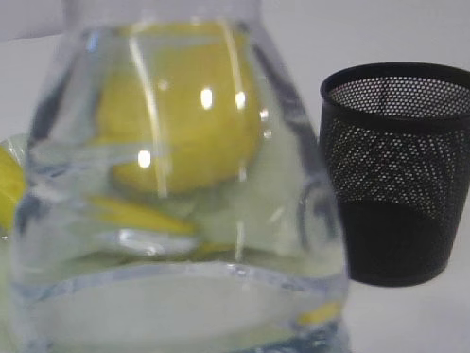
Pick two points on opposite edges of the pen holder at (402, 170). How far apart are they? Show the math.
Actual size ≈ 13.1 cm
Opposite edges: (398, 62), (398, 286)
Size in the image = 286 - 62 = 224 px
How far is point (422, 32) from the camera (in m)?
0.646
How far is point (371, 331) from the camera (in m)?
0.243
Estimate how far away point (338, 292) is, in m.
0.266
